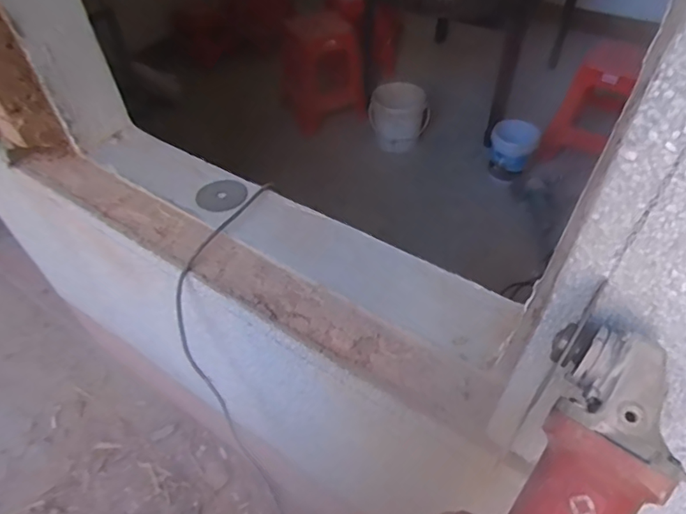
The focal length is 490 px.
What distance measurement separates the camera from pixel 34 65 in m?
0.766

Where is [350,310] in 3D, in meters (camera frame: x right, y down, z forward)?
(0.010, 0.077, 0.710)

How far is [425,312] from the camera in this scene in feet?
2.288

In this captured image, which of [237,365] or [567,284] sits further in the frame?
[237,365]

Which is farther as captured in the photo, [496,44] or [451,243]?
[451,243]

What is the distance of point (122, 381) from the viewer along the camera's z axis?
5.679 feet

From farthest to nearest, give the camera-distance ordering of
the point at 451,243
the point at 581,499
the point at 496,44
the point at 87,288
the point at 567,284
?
the point at 451,243 → the point at 496,44 → the point at 87,288 → the point at 567,284 → the point at 581,499

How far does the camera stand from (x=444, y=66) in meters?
2.352

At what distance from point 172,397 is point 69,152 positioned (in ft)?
3.302

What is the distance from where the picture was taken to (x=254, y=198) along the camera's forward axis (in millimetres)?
861

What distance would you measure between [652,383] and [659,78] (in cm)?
16.9

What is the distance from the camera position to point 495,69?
231.4 cm

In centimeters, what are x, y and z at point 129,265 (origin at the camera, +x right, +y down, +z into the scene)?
(-39.5, 1.6, 90.2)

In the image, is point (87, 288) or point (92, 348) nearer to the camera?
point (87, 288)

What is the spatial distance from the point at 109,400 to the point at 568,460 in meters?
1.747

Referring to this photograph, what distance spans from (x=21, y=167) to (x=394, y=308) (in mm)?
788

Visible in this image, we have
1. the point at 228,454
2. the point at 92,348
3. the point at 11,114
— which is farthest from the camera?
the point at 92,348

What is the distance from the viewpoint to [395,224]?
105.52 inches

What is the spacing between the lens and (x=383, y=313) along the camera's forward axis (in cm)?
70.6

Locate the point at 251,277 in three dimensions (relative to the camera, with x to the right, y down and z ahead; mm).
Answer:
(-143, 31, 760)

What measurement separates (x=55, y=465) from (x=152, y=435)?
299mm

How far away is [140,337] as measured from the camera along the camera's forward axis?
1228 mm

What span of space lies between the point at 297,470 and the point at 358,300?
0.539 metres
